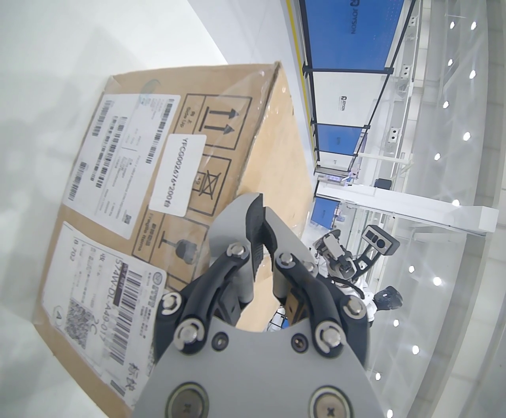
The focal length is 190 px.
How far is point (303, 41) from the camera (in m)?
2.20
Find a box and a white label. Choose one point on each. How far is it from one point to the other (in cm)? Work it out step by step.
Box: pixel (174, 143), depth ~ 11.5 cm
White label: pixel (108, 185), depth ~ 13.0 cm
Difference in the image plane ~ 6.0 cm
Depth difference = 13.0 - 11.5 = 1.5 cm
Total distance = sqrt(difference in the image plane**2 + depth difference**2) = sqrt(6.0**2 + 1.5**2) = 6.2 cm
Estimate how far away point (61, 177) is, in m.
0.15
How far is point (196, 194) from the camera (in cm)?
10.5
